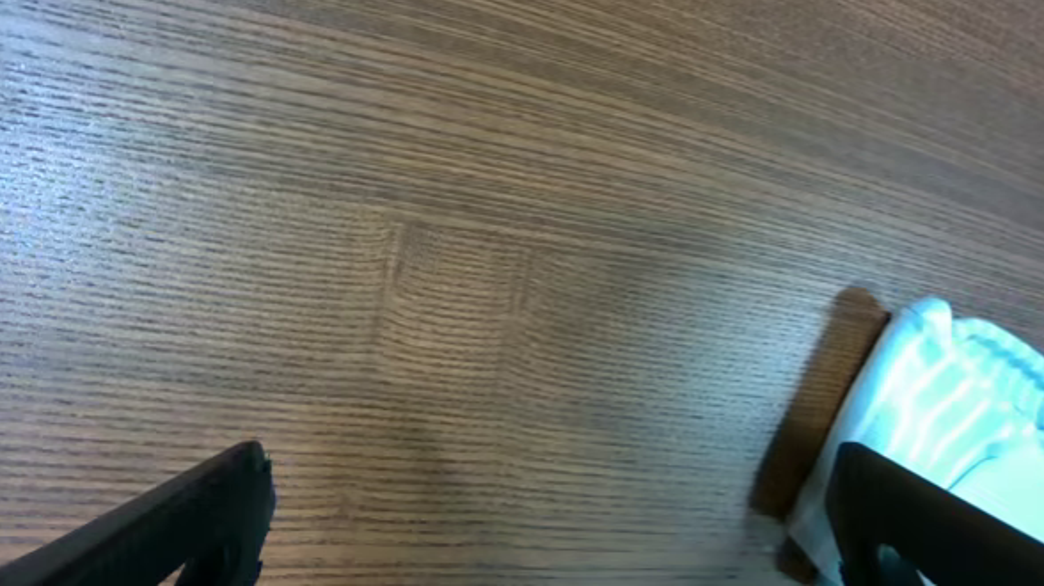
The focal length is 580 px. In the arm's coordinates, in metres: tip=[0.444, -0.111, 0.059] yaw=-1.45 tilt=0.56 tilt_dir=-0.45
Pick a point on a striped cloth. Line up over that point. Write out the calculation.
Striped cloth: at (986, 418)
Going straight down, the gripper lands at: (471, 389)
Gap right in the picture ≈ 0.183 m
Gap up in the picture ≈ -0.018 m
Picture right, in the arm's axes = (cos(yaw), sin(yaw)) = (cos(-1.45), sin(-1.45)) = (0.121, -0.993)
Picture up, in the arm's axes = (-sin(yaw), cos(yaw)) = (0.993, 0.121)
Move = gap right × picture right + gap up × picture up = 0.183 × (0.121, -0.993) + (-0.018) × (0.993, 0.121) = (0.004, -0.184) m
Goal = tip + move = (0.444, -0.111) + (0.004, -0.184) = (0.448, -0.295) m
Length of the move = √(0.004² + (-0.184)²) = 0.184 m
Lined up before moving (within 0.02 m)? 0.184 ≥ 0.02, so no
